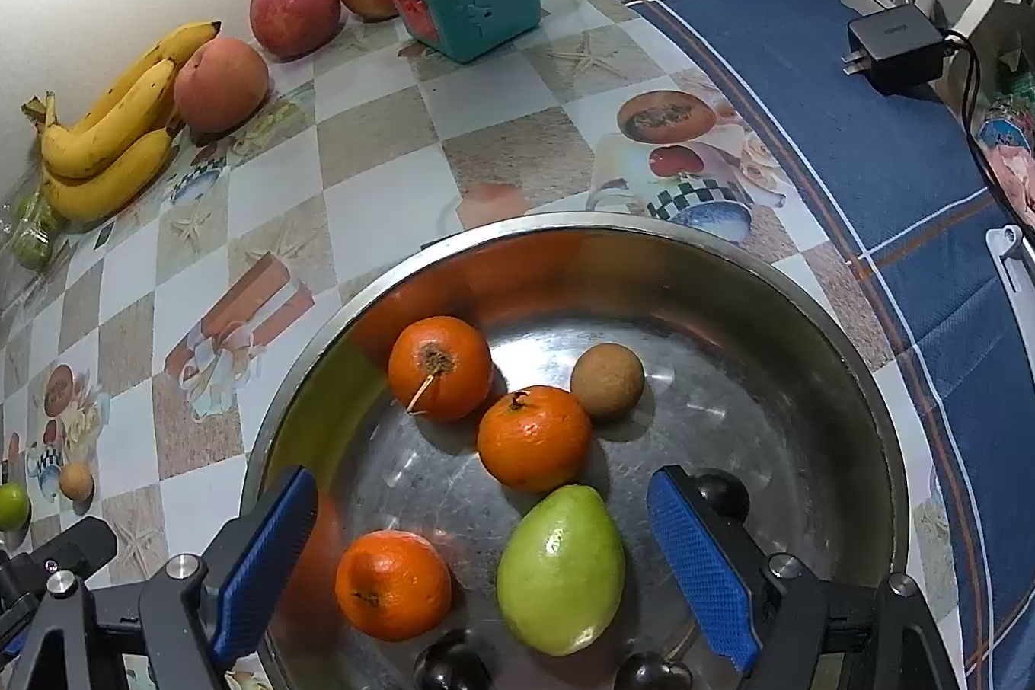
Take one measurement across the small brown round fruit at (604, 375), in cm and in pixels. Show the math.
Actual span ≈ 2.5 cm
Opposite edges: (586, 352), (631, 408)
Span in pixels = √((631 - 586)² + (408 - 352)²) = 72 px
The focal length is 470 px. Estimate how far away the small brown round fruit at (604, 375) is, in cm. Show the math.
Distance = focal length × actual span / span in pixels = 470 × 2.5 / 72 = 16.3 cm
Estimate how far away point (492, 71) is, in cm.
24.1
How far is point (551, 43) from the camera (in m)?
0.241
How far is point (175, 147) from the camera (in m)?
0.301
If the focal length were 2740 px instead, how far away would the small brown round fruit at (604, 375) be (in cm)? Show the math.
Distance = focal length × actual span / span in pixels = 2740 × 2.5 / 72 = 95.1 cm
